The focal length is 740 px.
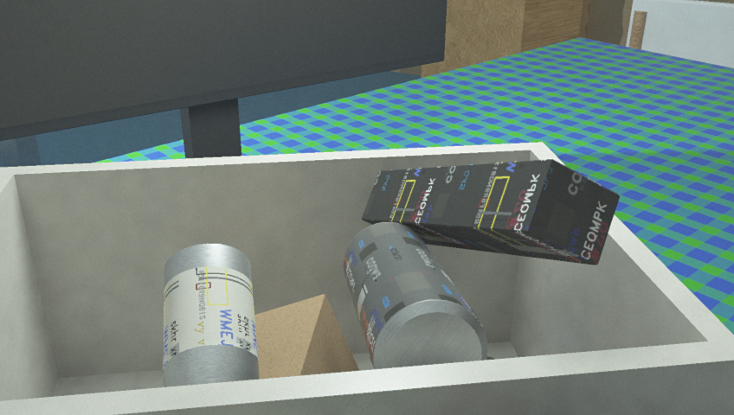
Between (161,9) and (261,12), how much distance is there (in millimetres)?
104

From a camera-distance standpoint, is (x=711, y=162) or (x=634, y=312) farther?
(x=711, y=162)

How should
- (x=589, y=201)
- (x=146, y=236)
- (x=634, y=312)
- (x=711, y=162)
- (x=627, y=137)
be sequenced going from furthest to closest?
(x=627, y=137) → (x=711, y=162) → (x=146, y=236) → (x=634, y=312) → (x=589, y=201)

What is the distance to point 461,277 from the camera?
1.876 ft

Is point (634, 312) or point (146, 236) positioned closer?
point (634, 312)

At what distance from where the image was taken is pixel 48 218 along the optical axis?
0.505m

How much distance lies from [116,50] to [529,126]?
2.023 feet

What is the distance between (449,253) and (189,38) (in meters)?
0.346

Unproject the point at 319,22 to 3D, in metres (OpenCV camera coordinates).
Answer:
(-0.050, -0.197, 0.795)

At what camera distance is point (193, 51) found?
0.727 m

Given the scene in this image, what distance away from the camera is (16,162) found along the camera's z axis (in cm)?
201.8

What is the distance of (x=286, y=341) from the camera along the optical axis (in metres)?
0.436

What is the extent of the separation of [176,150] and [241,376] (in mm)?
682

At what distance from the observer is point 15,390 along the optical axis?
1.536 feet

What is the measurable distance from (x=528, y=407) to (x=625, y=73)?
116.3 centimetres

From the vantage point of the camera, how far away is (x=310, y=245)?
54.2cm

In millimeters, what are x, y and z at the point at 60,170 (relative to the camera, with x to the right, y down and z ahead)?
(-204, -24, 494)

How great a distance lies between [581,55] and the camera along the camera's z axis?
1463 mm

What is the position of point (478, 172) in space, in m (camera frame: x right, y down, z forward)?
(0.059, -0.019, 0.393)

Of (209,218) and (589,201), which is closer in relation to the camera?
(589,201)

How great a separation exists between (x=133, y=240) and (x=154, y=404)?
25.3 centimetres

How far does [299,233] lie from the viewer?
536mm

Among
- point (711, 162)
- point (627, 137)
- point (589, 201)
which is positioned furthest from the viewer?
point (627, 137)
